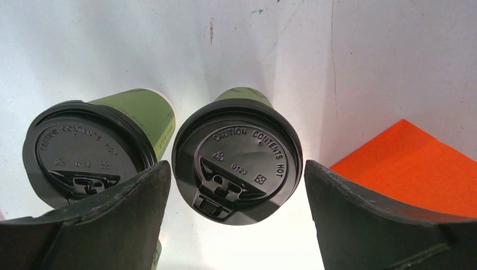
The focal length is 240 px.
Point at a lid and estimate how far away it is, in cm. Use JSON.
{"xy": [237, 161], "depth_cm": 15.0}
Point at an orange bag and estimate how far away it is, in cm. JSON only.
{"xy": [404, 165], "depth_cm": 21.2}
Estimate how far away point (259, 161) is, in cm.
14.9
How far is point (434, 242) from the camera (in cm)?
5.1
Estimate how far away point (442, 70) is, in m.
0.233
